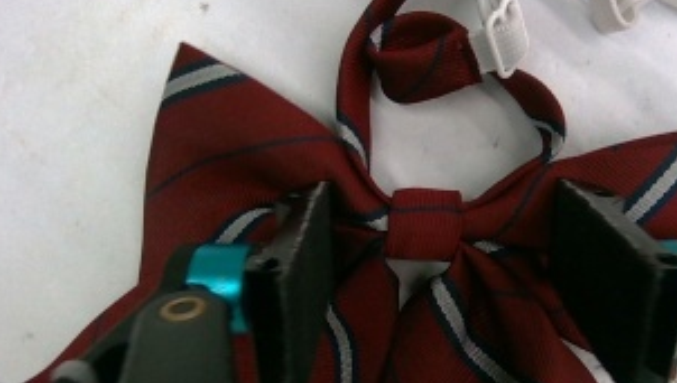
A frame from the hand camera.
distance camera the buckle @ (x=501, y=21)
Maybe 9.9 centimetres.
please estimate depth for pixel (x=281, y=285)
The camera is 6.6 centimetres from pixel (x=281, y=285).
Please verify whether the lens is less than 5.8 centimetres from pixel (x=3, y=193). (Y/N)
N
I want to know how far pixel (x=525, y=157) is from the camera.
11.4 centimetres.
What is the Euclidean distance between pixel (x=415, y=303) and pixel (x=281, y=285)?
Around 5.0 centimetres.
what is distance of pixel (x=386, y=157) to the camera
Depth: 11.9 centimetres.
